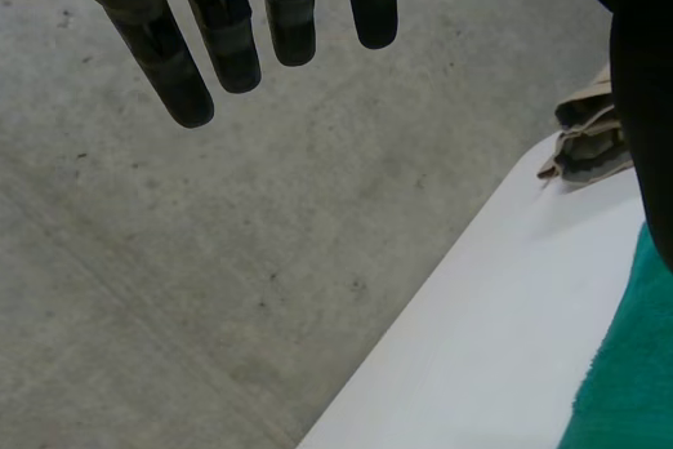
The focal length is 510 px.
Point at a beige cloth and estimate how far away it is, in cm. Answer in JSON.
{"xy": [591, 152], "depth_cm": 56.1}
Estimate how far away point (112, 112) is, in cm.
61.5
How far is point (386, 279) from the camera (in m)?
0.740
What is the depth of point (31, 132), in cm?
56.8
